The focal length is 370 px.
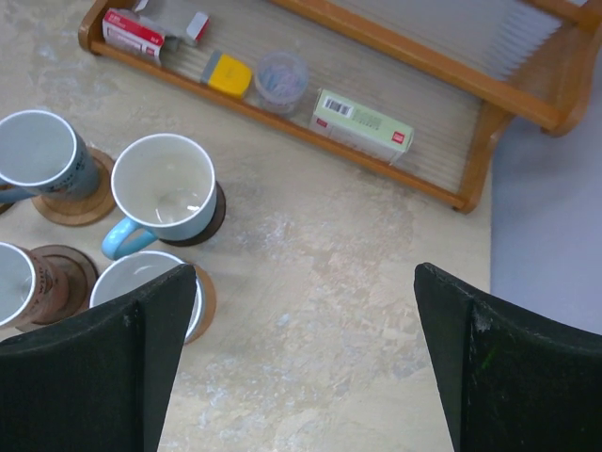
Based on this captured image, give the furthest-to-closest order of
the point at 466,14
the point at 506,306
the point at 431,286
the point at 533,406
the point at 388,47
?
the point at 466,14 > the point at 388,47 > the point at 431,286 > the point at 506,306 > the point at 533,406

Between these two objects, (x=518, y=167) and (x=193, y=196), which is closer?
(x=193, y=196)

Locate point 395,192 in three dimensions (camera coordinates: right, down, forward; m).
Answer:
(0.110, -0.048, 0.462)

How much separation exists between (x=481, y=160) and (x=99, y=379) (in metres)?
0.469

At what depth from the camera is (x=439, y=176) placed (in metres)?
0.476

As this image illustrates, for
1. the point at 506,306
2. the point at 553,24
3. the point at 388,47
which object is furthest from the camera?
the point at 553,24

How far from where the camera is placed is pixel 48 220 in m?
0.384

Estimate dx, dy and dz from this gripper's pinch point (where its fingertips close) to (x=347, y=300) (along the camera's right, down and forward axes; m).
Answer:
(0.047, 0.064, 0.272)

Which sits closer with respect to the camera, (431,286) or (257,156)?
(431,286)

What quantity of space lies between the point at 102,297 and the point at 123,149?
19.8 cm

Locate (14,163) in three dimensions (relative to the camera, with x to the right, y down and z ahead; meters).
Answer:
(-0.258, -0.060, 0.322)

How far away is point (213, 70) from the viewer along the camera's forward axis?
1.400ft

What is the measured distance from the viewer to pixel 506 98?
324 mm

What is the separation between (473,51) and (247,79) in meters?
0.300

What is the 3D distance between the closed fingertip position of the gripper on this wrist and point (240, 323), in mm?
269

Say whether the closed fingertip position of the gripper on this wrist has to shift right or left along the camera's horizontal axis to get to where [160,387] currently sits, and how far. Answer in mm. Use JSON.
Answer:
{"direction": "left", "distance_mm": 44}

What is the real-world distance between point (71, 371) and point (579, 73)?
0.425 metres

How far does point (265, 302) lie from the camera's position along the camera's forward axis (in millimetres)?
405

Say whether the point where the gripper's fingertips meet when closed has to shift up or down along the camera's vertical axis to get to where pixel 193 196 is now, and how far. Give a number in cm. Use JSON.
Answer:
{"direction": "up", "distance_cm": 5.4}

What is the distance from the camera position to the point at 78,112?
41.5cm

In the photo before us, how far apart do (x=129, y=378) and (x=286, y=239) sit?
332mm

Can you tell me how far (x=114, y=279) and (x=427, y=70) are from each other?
319mm

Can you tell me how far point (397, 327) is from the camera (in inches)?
16.73

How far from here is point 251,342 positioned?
394mm

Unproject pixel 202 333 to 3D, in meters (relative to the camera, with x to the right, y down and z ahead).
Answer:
(-0.108, 0.106, 0.382)

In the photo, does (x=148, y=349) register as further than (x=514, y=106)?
No

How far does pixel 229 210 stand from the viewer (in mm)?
421
